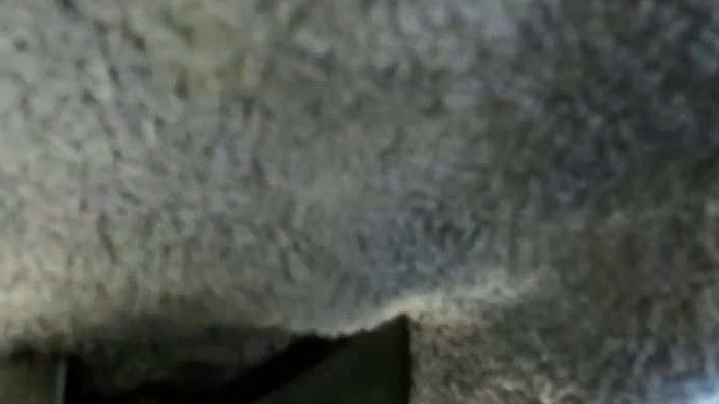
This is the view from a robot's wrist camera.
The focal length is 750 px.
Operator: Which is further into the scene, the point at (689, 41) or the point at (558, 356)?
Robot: I'd go with the point at (558, 356).
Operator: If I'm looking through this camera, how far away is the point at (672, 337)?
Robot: Around 12.4 centimetres.
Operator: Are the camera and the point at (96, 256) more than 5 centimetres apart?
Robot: Yes.
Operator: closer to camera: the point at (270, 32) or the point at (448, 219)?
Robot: Closer: the point at (270, 32)
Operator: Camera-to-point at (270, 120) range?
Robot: Somewhere near 10.0 centimetres.
